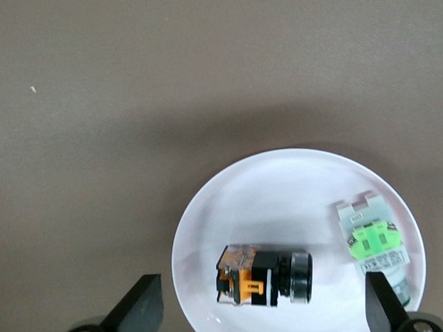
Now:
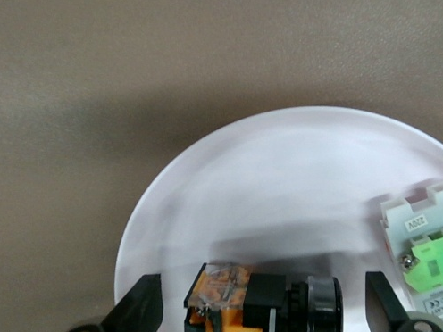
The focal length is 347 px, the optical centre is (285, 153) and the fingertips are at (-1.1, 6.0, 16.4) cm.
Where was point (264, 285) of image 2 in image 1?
[264, 257]
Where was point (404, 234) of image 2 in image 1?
[349, 224]
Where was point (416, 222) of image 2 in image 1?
[356, 217]
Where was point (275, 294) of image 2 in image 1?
[271, 262]
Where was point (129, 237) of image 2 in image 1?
[181, 229]
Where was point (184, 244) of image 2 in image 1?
[214, 233]
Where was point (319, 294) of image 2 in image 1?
[298, 263]
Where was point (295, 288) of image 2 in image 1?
[283, 259]
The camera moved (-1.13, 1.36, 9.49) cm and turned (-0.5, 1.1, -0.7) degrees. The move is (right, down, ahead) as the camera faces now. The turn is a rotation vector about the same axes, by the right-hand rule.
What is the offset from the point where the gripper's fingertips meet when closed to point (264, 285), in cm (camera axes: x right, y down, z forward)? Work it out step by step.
In image 1: (264, 257)
Lens distortion: small
Corrected for the turn = (264, 257) rotated by (0.5, -1.1, 0.7) degrees = (256, 254)
Parallax in y = 254 - 285 = -31 px
Pixels from centre = 254 - 153 = 101 px
Depth = (focal length · move down - pixels from centre · move ahead) / parallax = (347 · 1.36 - 101 · 9.49) / (-31) = (471.92 - 958.49) / (-31) = -486.57 / (-31) = 15.7 cm
Right of the camera = (x - centre x) · depth / focal length = (264 - 285) · 15.7 / 347 = -1.0 cm
Down from the camera = (y - centre y) · depth / focal length = (285 - 153) · 15.7 / 347 = 6.0 cm
Offset = (right, down, depth) - fingertips = (-1.0, 6.0, 15.7) - (-1.1, 6.0, 16.4) = (0.1, 0.0, -0.7) cm
Between the fingers? yes
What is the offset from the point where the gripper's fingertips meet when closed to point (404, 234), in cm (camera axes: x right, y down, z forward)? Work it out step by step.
In image 1: (349, 224)
Lens distortion: small
Corrected for the turn = (349, 224) rotated by (0.5, -1.1, 0.7) degrees = (341, 221)
Parallax in x = 341 - 404 = -63 px
Pixels from centre = 341 - 285 = 56 px
Depth = (focal length · move right - pixels from centre · move ahead) / parallax = (347 · (-1.13) - 56 · 9.49) / (-63) = (-392.11 - 531.44) / (-63) = -923.55 / (-63) = 14.7 cm
Right of the camera = (x - centre x) · depth / focal length = (404 - 285) · 14.7 / 347 = 5.0 cm
Down from the camera = (y - centre y) · depth / focal length = (234 - 153) · 14.7 / 347 = 3.4 cm
Offset = (right, down, depth) - fingertips = (5.0, 3.4, 14.7) - (-1.1, 6.0, 16.4) = (6.1, -2.6, -1.7) cm
Between the fingers? no
